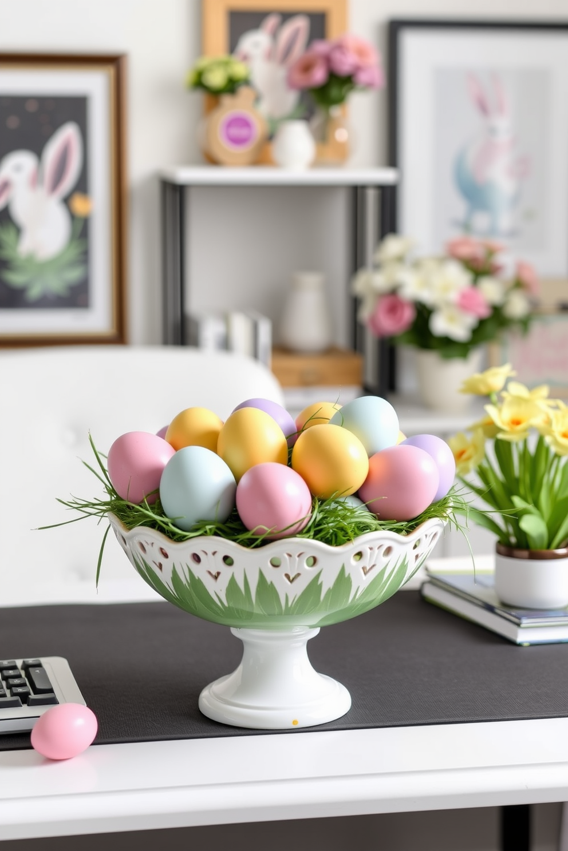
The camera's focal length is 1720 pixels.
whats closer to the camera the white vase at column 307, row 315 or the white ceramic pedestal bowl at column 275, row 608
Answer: white ceramic pedestal bowl
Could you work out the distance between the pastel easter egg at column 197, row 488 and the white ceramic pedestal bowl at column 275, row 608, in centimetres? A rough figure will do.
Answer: 11
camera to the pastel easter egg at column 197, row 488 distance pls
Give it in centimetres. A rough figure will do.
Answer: 122
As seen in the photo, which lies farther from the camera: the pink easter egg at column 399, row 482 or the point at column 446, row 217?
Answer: point at column 446, row 217
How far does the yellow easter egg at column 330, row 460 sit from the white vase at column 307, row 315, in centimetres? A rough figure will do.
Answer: 178
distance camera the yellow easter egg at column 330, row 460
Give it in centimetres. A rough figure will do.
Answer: 123
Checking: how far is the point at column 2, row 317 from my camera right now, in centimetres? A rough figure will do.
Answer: 296
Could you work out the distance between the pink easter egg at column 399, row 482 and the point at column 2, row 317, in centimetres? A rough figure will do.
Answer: 182
